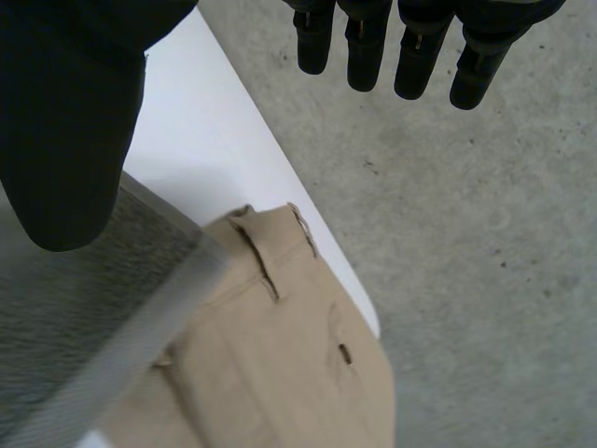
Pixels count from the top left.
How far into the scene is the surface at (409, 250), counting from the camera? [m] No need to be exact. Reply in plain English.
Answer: It's 0.58 metres away.
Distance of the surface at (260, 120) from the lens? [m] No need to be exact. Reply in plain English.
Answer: 0.57 metres.
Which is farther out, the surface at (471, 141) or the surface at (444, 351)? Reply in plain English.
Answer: It would be the surface at (444, 351).
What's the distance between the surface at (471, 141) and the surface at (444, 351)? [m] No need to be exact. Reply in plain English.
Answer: Roughly 0.34 metres.
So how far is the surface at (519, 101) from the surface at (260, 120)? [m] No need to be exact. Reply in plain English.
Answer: Roughly 0.36 metres.
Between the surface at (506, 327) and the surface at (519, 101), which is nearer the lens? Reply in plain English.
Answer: Should be the surface at (519, 101).
